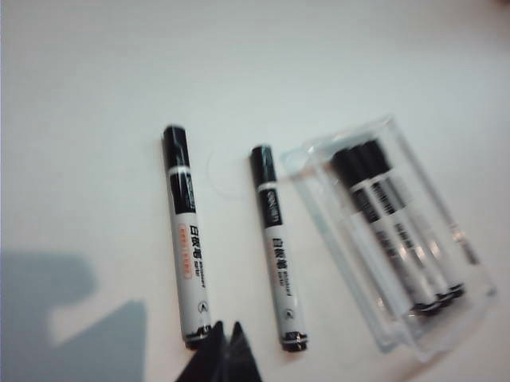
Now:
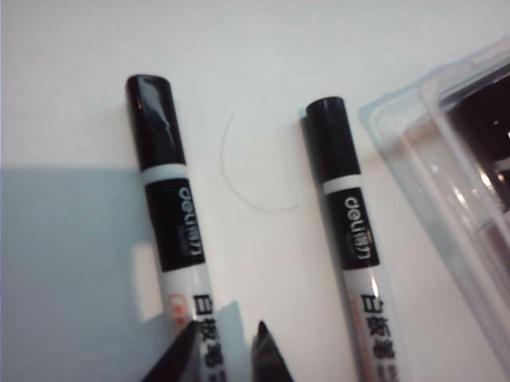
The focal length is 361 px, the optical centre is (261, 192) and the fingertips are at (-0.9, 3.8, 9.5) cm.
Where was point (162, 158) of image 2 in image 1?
[179, 163]
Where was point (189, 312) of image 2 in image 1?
[187, 232]
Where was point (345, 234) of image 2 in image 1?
[266, 209]
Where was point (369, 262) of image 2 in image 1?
[277, 223]
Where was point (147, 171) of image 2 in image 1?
[171, 169]
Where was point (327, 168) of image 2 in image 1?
[260, 179]
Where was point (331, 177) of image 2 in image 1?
[261, 183]
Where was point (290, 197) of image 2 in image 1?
[240, 193]
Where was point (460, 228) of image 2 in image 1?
[329, 220]
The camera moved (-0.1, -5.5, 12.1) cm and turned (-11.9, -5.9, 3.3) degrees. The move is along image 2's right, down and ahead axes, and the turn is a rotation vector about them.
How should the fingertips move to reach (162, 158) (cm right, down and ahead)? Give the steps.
In image 1: (179, 163)
Lens distortion: small
With the camera's turn undone = (179, 163) rotated by (11.9, 5.9, -3.3) degrees = (211, 90)
Shift in y = 90 - 158 = -68 px
Pixels from centre = 90 - 192 = -102 px
Depth = (focal length * move down - pixels from centre * move ahead) / shift = (361 * (-5.5) - (-102) * 12.1) / (-68) = (-1985.5 - (-1234.2)) / (-68) = -751.3 / (-68) = 11.0 cm
Right of the camera = (x - centre x) * depth / focal length = (162 - 261) * 11.0 / 361 = -3.0 cm
Down from the camera = (y - centre y) * depth / focal length = (158 - 192) * 11.0 / 361 = -1.0 cm
From the fingertips = (right, down, depth) - fingertips = (-3.0, -1.0, 11.0) - (-0.9, 3.8, 9.5) = (-2.1, -4.8, 1.5) cm
Between the fingers? no
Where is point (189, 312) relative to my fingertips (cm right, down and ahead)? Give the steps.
In image 1: (187, 232)
Lens distortion: small
With the camera's turn undone = (187, 232) rotated by (11.9, 5.9, -3.3) degrees = (226, 160)
Shift in y = 160 - 312 = -152 px
Pixels from centre = 160 - 192 = -32 px
Depth = (focal length * move down - pixels from centre * move ahead) / shift = (361 * (-5.5) - (-32) * 12.1) / (-152) = (-1985.5 - (-387.2)) / (-152) = -1598.3 / (-152) = 10.5 cm
Right of the camera = (x - centre x) * depth / focal length = (189 - 261) * 10.5 / 361 = -2.1 cm
Down from the camera = (y - centre y) * depth / focal length = (312 - 192) * 10.5 / 361 = 3.5 cm
From the fingertips = (right, down, depth) - fingertips = (-2.1, 3.5, 10.5) - (-0.9, 3.8, 9.5) = (-1.2, -0.3, 1.0) cm
Between the fingers? maybe
